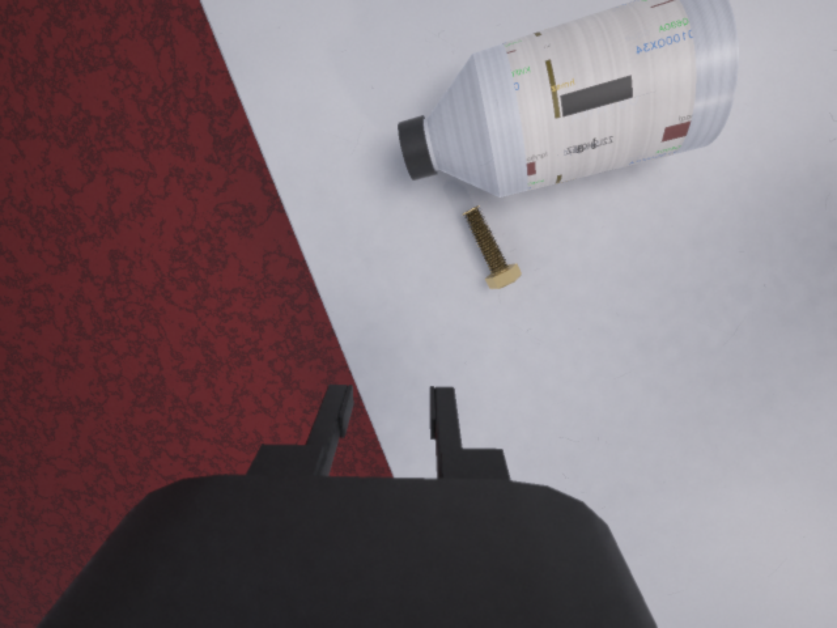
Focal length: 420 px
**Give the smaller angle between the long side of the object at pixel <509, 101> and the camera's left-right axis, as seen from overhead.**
Approx. 14°.

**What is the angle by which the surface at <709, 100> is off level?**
Approx. 28°.

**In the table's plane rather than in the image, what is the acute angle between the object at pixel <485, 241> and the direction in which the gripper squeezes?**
Approx. 61°.

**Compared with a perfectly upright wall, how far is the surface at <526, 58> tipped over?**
Approx. 54°.

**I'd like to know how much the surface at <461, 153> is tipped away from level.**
Approx. 44°.

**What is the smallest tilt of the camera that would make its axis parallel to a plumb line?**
Approx. 19°.

